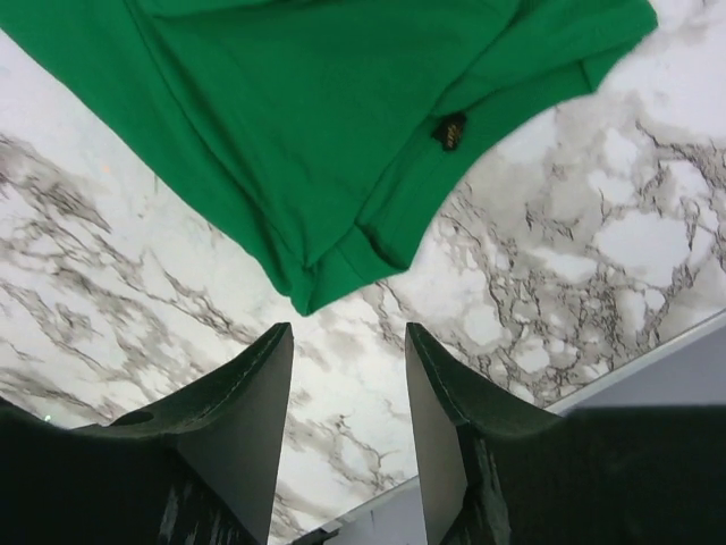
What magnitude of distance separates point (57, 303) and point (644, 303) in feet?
1.27

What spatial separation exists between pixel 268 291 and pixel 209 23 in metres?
0.15

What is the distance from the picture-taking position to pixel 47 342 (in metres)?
0.33

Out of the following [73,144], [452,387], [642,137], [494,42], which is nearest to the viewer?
[452,387]

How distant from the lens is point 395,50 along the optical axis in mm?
205

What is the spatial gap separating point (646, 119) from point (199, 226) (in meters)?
0.25

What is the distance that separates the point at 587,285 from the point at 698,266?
6.1cm

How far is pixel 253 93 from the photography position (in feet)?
0.72

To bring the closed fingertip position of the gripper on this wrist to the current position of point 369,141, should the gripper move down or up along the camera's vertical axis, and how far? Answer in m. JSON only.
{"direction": "up", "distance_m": 0.088}

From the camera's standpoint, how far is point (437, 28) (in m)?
0.20

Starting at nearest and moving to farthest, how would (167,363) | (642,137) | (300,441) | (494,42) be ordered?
(494,42), (642,137), (167,363), (300,441)

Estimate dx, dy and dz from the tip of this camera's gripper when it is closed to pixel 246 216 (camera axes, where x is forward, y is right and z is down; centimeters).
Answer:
(9.2, -5.9, -5.1)

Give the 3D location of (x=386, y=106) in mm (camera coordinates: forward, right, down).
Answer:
(219, 10, -83)

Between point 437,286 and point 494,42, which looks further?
point 437,286

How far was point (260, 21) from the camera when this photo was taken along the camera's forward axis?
20.5cm

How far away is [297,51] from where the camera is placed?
21.0 cm

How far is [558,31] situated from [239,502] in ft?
0.71

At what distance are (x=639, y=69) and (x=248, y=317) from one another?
0.848 ft

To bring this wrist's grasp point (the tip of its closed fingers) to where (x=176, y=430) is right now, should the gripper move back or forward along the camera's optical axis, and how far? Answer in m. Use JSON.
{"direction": "back", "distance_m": 0.084}

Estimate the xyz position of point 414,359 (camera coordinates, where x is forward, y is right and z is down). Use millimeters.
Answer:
(122, 13, 23)

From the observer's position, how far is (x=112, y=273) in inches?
11.37

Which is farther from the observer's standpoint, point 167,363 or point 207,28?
point 167,363

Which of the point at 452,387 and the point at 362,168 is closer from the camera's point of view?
the point at 452,387

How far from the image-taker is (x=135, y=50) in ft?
0.71

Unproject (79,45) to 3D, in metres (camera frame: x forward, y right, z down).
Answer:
(0.216, -0.140, -0.112)

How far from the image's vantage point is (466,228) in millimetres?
255

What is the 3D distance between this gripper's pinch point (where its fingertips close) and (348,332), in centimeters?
15.1
